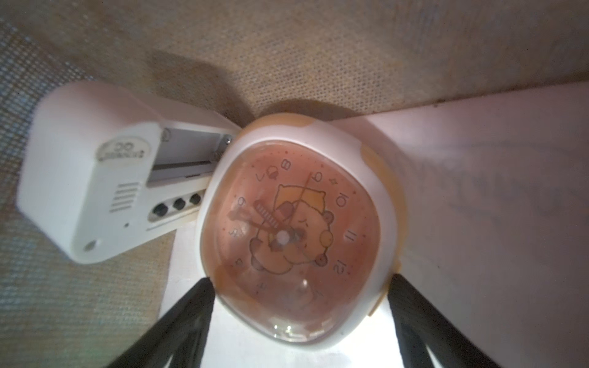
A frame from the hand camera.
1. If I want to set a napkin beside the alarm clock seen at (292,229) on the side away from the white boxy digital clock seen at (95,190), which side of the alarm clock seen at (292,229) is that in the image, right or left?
right
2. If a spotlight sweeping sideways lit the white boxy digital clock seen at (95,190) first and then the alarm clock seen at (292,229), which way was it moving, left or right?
right
